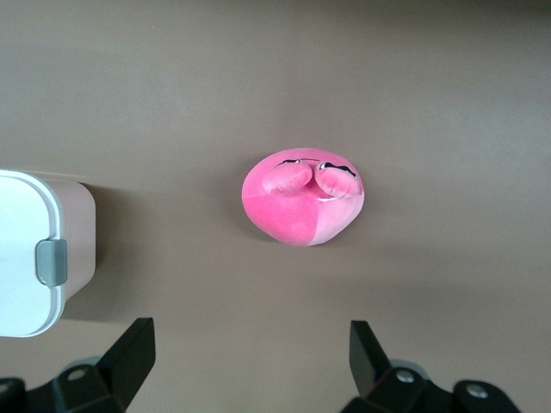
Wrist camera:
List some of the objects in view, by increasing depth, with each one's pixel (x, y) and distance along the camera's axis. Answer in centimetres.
- pink plush toy: [300, 197], 42.7 cm
- white plastic container: [47, 228], 44.5 cm

